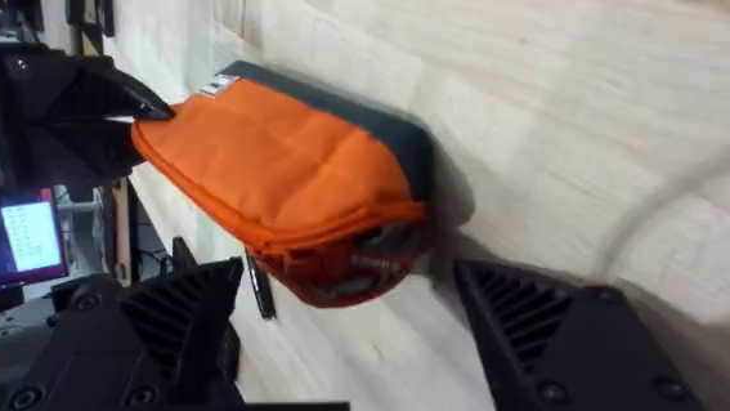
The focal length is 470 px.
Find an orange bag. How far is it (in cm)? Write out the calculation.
Pixel: (300, 165)
Edges: (235, 236), (358, 105)
Size in the image = sqrt((358 - 235)^2 + (236 - 105)^2) = 180 px
Real size: about 8.9 cm
Distance = focal length * real size / size in the image = 470 * 8.9 / 180 = 23.2 cm
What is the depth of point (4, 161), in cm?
31.6
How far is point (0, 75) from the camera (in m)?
0.30
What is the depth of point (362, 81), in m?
0.26
